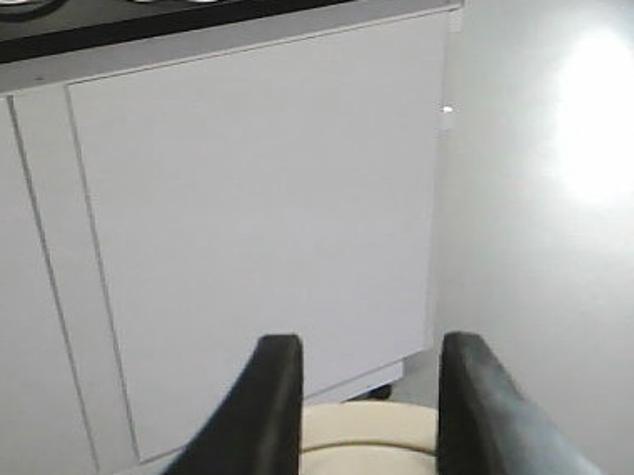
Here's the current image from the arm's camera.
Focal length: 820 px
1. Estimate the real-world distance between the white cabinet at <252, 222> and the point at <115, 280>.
19.0 cm
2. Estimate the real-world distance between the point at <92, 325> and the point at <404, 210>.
46.8 cm
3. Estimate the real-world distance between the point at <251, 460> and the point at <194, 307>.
108.8 cm
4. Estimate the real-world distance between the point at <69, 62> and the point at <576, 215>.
138.6 cm
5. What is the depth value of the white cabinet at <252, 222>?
112.5 cm
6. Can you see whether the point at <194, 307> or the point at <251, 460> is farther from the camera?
the point at <194, 307>
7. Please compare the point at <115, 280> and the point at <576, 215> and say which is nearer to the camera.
the point at <115, 280>
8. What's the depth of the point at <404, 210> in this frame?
123.9 cm
